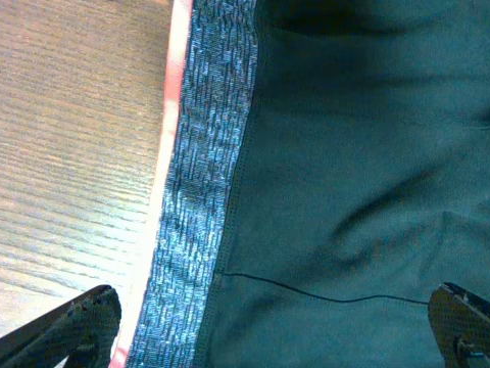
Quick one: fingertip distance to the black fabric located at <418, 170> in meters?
0.161 m.

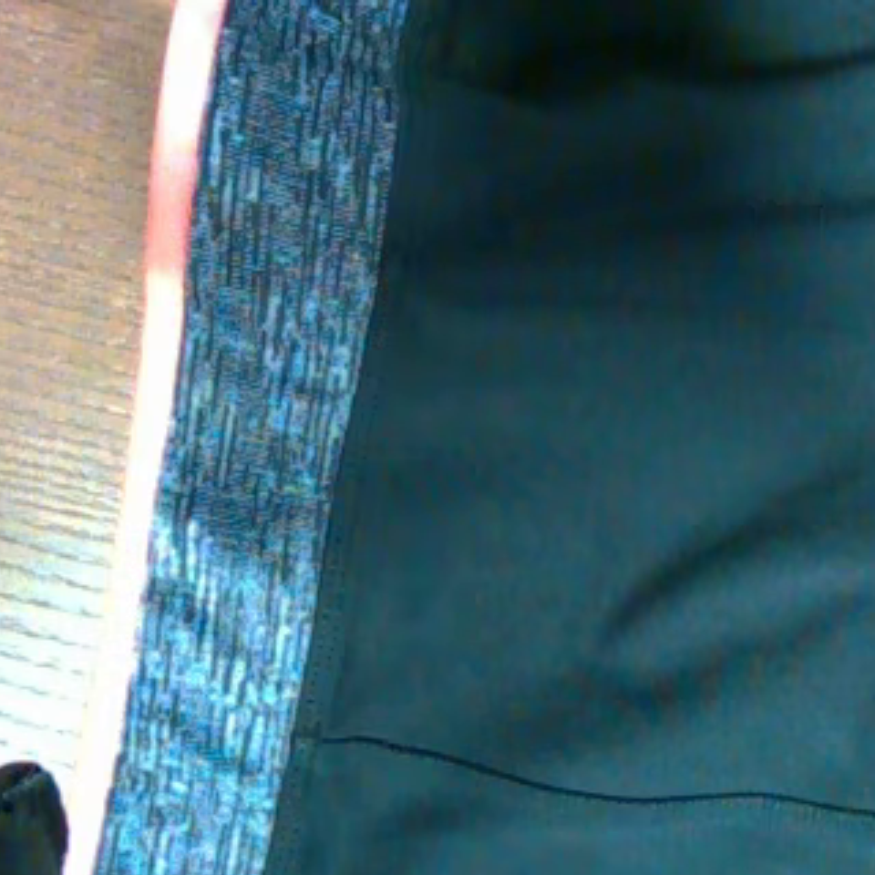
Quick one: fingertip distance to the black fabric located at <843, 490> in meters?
0.154 m.

